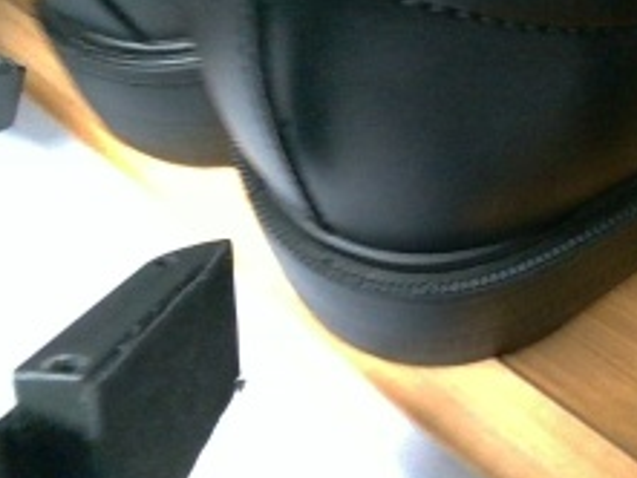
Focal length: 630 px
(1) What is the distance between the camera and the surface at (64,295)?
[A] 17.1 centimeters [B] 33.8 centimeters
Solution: [A] 17.1 centimeters
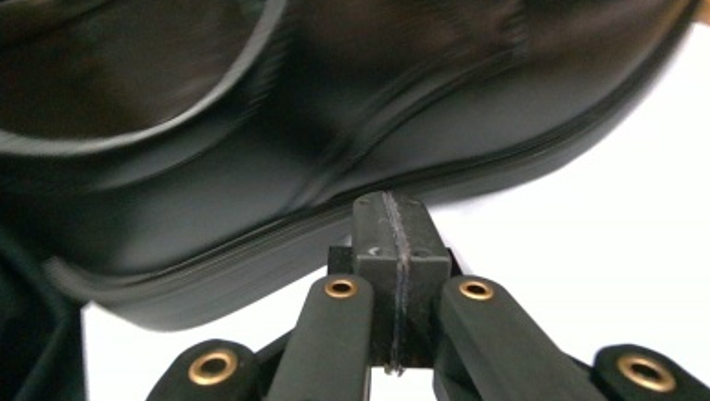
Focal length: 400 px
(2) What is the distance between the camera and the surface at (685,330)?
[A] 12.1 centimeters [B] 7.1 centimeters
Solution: [A] 12.1 centimeters
